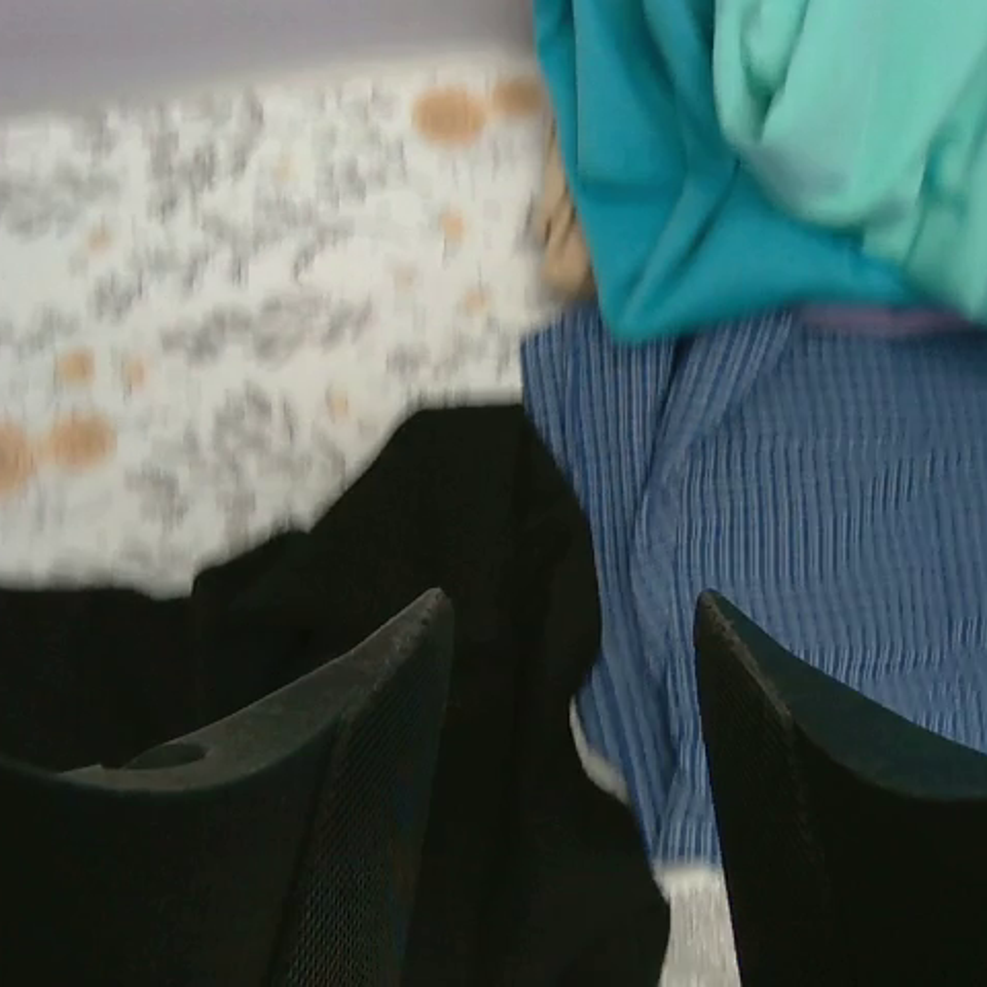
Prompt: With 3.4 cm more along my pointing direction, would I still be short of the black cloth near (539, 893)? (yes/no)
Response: No

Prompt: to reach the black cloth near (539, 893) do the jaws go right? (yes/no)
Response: No

